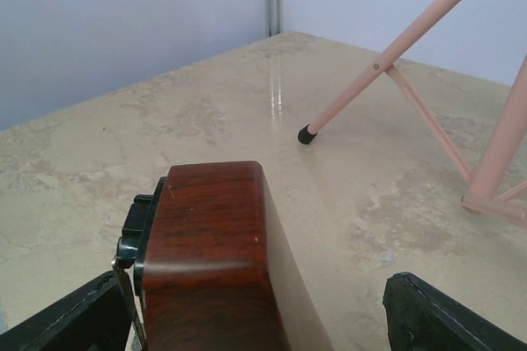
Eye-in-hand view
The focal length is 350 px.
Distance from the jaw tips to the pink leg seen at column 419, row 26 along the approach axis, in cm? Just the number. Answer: 22
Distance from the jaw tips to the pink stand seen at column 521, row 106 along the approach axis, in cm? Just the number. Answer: 16
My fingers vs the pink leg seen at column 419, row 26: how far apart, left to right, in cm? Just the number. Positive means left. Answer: -12
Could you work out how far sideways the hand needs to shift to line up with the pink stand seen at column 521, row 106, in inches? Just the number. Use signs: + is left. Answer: -7
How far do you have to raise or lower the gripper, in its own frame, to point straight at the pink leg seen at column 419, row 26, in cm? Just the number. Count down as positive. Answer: -6
